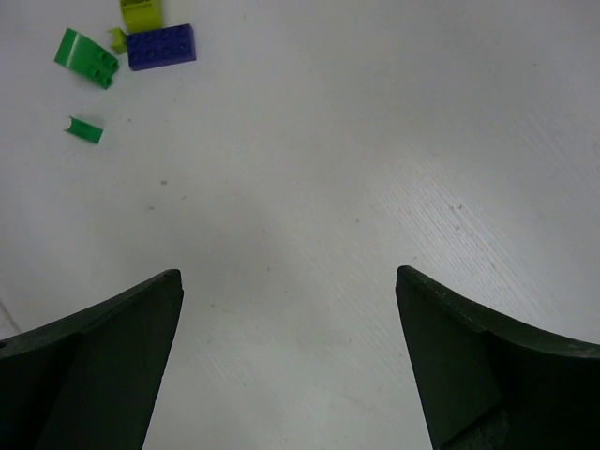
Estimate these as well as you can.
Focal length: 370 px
If a hook dragged the lime green lego located at (80,53) horizontally until it reached the nearer side edge of the picture, would it move left or right?
=> left
If a printed copy of the photo were rotated by 180 degrees once, where would the purple brick located at (170,46) be, right or left?
=> right
